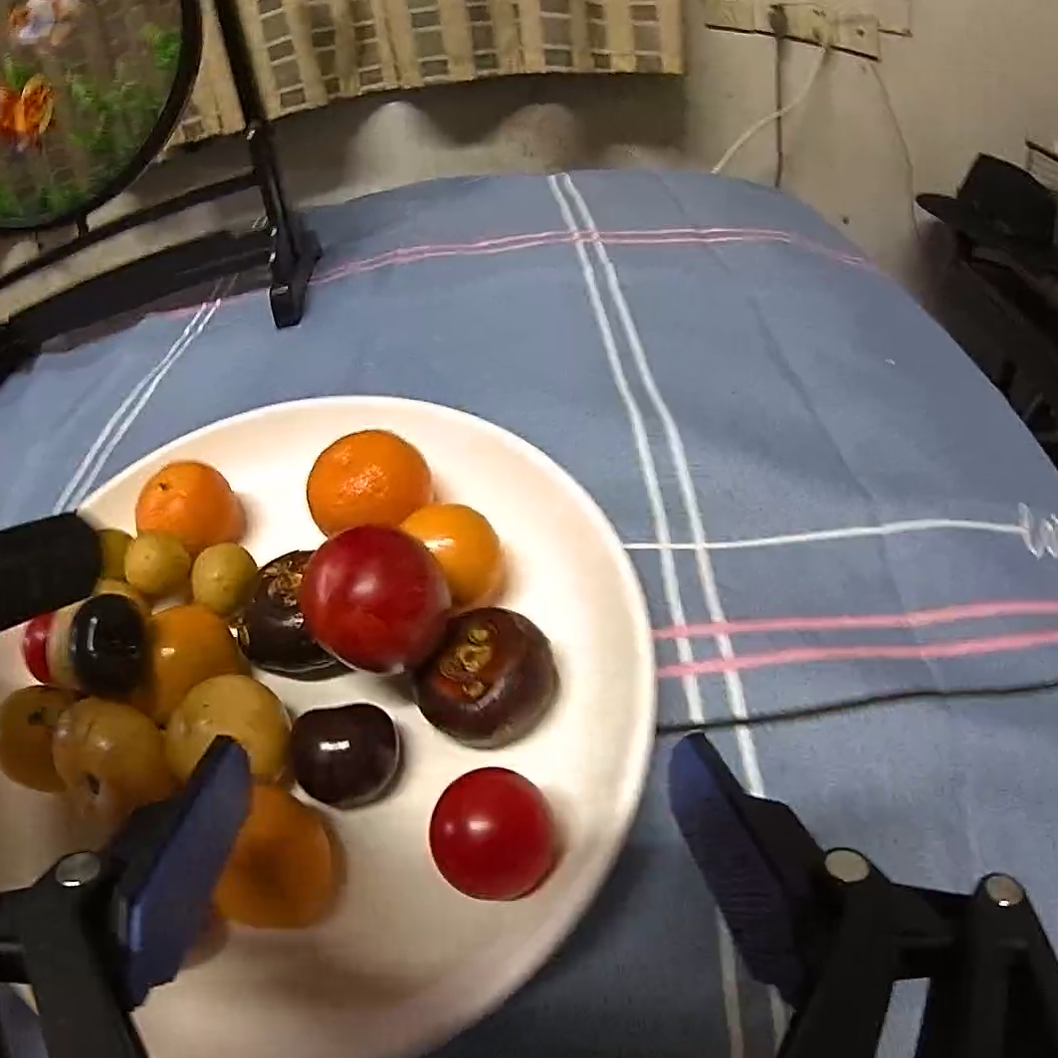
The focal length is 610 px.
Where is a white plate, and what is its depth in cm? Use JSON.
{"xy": [408, 959], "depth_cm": 13.6}
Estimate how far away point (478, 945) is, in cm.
13.0
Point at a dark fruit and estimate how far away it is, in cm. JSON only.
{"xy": [341, 748], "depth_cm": 16.0}
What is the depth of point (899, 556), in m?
0.186
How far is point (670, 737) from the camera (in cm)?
17.1
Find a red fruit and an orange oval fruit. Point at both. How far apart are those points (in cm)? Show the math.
Red fruit: pixel (374, 596), depth ~ 15.3 cm
Orange oval fruit: pixel (374, 479), depth ~ 20.6 cm
Gap in the image plane ~ 3.9 cm
Depth gap = 20.6 - 15.3 = 5.3 cm
Straight-line distance = sqrt(gap in the image plane**2 + depth gap**2) = sqrt(3.9**2 + 5.3**2) = 6.6 cm
